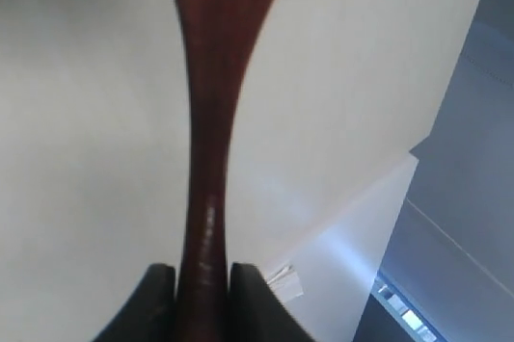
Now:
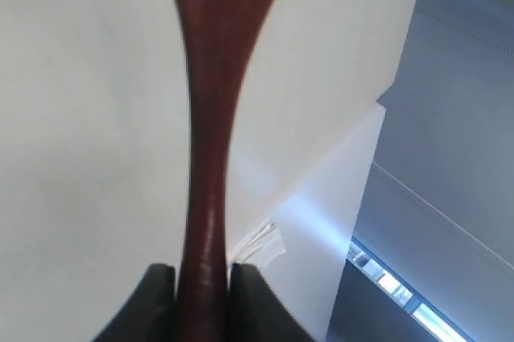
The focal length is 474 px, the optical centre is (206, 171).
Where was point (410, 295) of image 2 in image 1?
[433, 338]
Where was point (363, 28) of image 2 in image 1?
[399, 86]
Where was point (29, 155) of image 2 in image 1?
[55, 202]
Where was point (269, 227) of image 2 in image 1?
[287, 270]
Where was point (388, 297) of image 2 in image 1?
[409, 336]
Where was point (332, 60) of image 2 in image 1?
[364, 115]
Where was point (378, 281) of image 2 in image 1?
[401, 317]
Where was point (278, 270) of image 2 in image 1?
[294, 308]
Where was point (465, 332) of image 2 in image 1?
out of view
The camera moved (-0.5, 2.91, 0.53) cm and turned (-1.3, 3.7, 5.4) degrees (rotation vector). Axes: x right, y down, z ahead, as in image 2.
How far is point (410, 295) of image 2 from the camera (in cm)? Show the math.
Match in image 1: (433, 338)
Lens distortion: small
With the camera's turn undone = (433, 338) rotated by (1.3, -3.7, -5.4) degrees = (409, 302)
Disparity in y = 302 - 295 = 7 px, too small to triangulate
Depth by eye ~ 198.5 cm
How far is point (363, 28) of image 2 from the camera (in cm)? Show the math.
Match in image 1: (399, 86)
Lens distortion: small
With the camera's turn undone = (399, 86) rotated by (1.3, -3.7, -5.4) degrees = (356, 61)
Disparity in y = 61 - 28 = 33 px
Pixels from centre = 61 - 171 = -110 px
Depth = (focal length * move down - pixels from centre * move ahead) / disparity = (474 * 2.91 - (-110) * 0.53) / 33 = (1379.34 - (-58.3)) / 33 = 1437.64 / 33 = 43.6 cm
